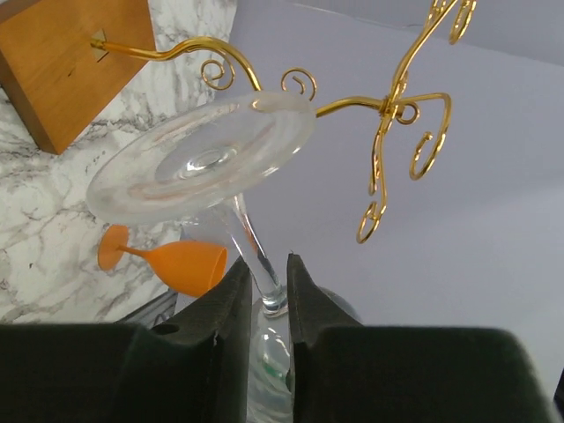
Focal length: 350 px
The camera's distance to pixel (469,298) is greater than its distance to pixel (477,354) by 78 cm.
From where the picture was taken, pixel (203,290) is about 48 cm away.
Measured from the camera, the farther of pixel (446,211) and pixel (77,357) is pixel (446,211).
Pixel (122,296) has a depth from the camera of 59 cm.
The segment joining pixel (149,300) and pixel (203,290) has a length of 30 cm.
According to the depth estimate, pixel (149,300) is 72 cm from the camera.
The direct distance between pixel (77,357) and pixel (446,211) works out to 87 cm.
